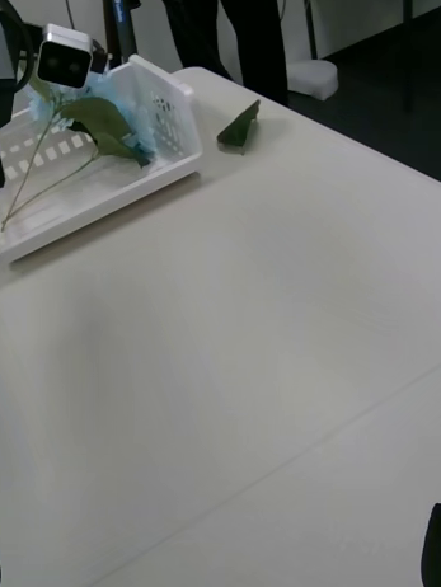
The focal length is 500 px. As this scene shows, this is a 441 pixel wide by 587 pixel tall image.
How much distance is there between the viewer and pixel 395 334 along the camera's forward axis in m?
0.452

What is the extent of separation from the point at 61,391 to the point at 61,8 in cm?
202.8

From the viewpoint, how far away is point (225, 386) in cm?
45.7

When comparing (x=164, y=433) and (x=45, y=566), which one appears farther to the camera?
(x=164, y=433)

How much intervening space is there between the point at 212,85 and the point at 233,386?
70.1 centimetres

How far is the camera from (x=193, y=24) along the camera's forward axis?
4.278 ft

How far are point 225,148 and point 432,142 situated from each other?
1.470 meters

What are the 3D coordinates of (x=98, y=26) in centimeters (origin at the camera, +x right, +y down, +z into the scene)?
(-52.6, -115.7, 208.3)

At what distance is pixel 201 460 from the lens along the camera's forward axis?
1.345ft

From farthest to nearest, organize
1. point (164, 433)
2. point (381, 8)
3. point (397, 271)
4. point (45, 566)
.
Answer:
point (381, 8) > point (397, 271) > point (164, 433) > point (45, 566)

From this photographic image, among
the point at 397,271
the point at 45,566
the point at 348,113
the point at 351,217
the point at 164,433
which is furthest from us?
the point at 348,113

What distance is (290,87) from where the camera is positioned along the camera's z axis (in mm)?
2542

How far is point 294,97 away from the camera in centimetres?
250.5

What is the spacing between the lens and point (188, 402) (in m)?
0.453

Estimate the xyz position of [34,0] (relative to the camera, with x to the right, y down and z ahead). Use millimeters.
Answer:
(-750, -1188, 1932)

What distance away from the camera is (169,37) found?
2.227 meters

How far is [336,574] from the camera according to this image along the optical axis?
331mm

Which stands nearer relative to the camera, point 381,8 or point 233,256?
point 233,256

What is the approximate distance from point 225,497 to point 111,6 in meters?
1.228

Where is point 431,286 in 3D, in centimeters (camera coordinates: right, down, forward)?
(20.0, -0.7, 48.1)

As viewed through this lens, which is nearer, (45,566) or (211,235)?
(45,566)

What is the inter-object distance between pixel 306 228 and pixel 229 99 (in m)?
0.419

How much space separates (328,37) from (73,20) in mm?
1337
